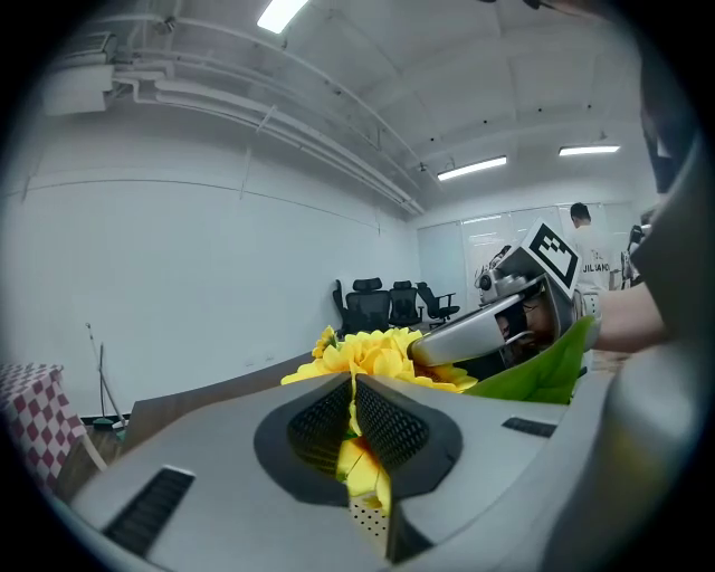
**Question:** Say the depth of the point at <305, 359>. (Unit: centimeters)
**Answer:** Depth: 67.8 cm.

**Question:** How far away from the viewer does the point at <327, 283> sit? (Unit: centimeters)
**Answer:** Estimated at 211.8 cm.

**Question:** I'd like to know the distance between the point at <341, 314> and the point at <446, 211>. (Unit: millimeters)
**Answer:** It comes to 3176 mm.

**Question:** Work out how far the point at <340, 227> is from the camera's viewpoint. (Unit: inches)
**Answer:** Estimated at 90.5 in.

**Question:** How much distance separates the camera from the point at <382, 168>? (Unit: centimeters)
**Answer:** Roughly 289.4 cm.

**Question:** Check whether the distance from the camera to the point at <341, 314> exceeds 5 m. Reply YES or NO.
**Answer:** NO

